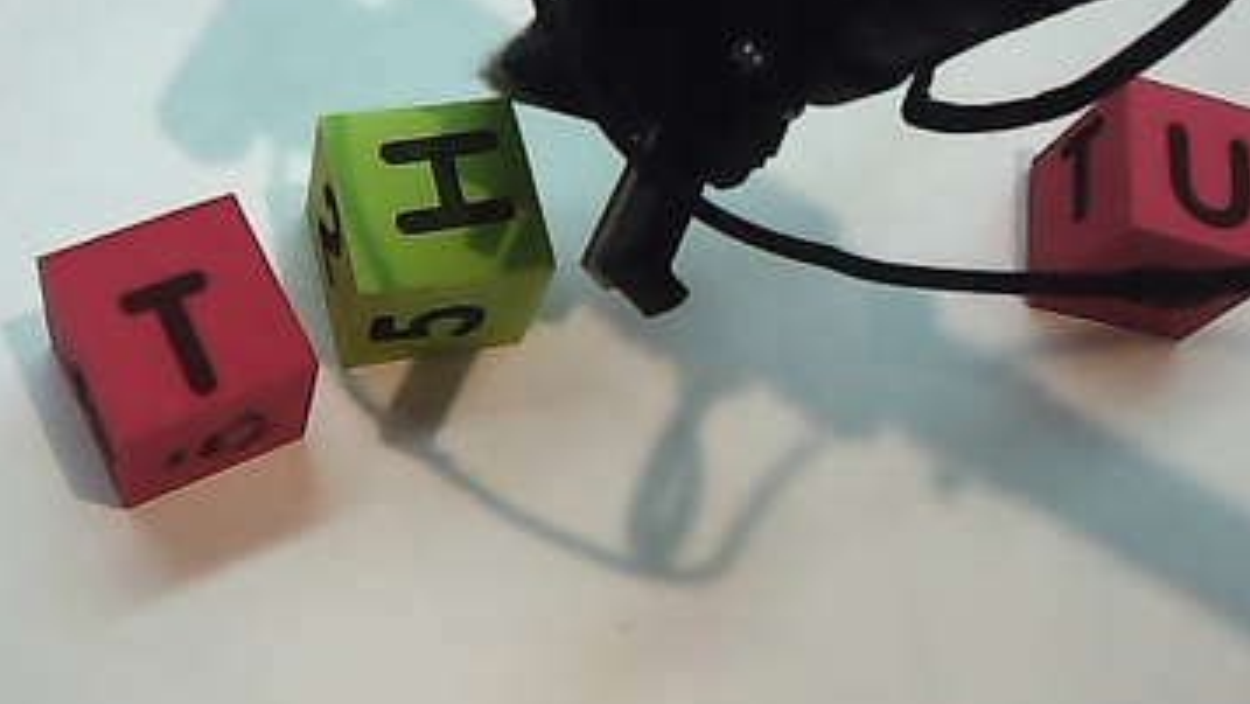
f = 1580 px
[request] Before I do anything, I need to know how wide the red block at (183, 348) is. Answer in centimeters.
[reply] 5.1 cm
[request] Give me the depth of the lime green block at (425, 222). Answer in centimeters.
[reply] 39.6 cm
